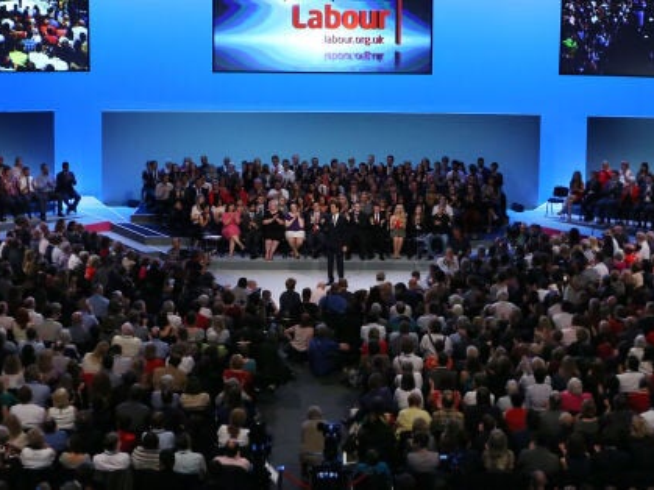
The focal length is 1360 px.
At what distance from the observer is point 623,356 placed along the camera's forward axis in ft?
39.5

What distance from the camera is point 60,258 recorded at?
16.4 metres

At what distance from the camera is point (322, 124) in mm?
24531

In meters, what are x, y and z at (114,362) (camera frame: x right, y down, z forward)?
(-1.81, 1.00, 11.54)

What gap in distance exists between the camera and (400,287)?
1456 cm

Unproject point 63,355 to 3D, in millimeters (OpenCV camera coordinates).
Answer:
(-2315, 966, 11894)

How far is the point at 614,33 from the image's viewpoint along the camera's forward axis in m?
23.1

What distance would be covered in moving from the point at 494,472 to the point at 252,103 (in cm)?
1509

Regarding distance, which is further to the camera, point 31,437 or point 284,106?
point 284,106

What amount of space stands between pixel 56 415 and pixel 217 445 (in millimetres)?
1222

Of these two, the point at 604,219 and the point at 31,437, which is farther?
the point at 604,219

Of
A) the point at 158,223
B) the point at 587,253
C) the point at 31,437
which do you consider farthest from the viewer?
the point at 158,223

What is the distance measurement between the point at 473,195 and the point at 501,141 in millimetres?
3600

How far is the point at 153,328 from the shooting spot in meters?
12.8

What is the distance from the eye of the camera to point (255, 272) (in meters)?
19.9

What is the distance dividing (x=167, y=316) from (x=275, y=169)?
926 cm

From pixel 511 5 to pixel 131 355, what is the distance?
537 inches

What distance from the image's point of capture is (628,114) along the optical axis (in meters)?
23.8

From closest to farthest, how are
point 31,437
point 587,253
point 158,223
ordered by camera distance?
point 31,437 < point 587,253 < point 158,223

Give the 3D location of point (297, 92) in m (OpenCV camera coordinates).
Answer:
(-0.52, -2.65, 23.59)

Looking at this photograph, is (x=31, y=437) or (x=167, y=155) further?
(x=167, y=155)

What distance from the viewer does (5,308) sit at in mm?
13057

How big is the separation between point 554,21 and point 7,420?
15939mm
